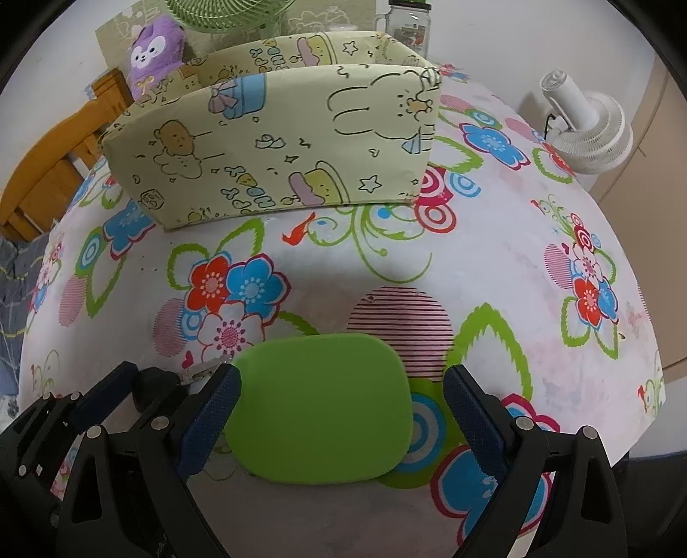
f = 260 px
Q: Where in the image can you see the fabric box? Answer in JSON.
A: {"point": [275, 141]}
